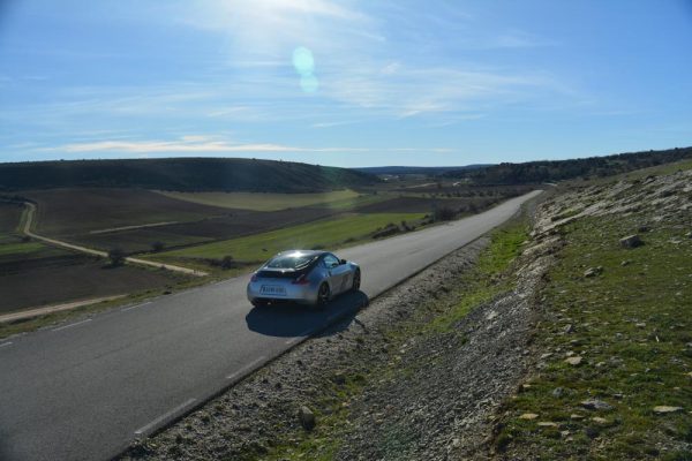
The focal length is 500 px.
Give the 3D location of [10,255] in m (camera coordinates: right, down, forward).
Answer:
(-33.52, 2.48, 50.34)

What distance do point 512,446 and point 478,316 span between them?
19.2ft

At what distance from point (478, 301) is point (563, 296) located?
3.36m

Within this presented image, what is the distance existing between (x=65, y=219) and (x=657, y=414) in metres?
85.0

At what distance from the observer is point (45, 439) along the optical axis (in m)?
5.57

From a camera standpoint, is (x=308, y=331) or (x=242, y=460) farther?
(x=308, y=331)

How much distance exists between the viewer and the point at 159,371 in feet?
25.4

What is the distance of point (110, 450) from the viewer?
542 centimetres

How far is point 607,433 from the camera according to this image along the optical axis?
4.27 metres

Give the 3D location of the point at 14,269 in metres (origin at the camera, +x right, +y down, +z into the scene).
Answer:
(-29.47, 3.43, 44.72)

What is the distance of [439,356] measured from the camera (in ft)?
27.9

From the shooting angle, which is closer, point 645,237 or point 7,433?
point 7,433

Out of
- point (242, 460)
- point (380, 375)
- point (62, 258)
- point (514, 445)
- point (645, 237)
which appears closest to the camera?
point (514, 445)

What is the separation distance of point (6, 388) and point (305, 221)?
65.9 m

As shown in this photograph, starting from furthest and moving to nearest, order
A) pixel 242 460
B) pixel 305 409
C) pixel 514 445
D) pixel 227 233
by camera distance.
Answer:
pixel 227 233 → pixel 305 409 → pixel 242 460 → pixel 514 445

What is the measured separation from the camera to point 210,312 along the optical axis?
11.8 meters

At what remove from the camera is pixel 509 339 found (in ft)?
24.6

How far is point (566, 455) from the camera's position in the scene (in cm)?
409

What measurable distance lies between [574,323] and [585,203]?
69.6ft

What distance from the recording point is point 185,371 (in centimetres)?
778

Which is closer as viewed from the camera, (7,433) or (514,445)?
(514,445)

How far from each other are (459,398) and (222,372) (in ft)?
12.2

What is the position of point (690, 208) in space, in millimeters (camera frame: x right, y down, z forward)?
(9702, -634, 14180)
